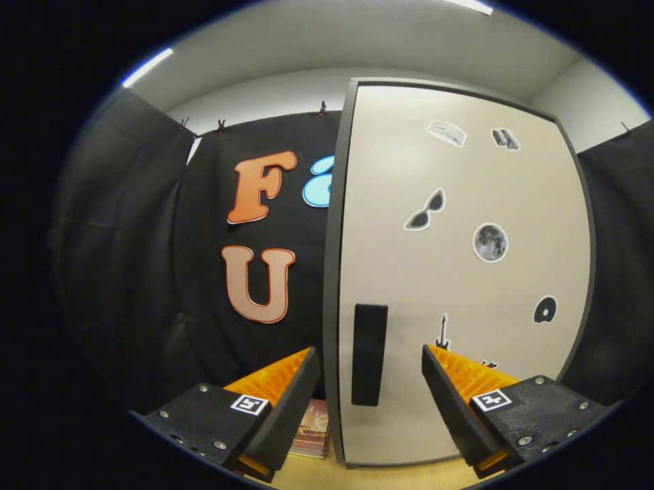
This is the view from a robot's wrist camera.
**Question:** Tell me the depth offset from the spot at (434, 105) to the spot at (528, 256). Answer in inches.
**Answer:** -2.1 in

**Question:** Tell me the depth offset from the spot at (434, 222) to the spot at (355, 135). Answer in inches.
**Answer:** 1.5 in

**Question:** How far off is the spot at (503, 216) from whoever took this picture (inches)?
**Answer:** 7.9 in

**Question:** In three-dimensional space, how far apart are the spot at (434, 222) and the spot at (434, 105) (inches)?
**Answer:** 8.7 in

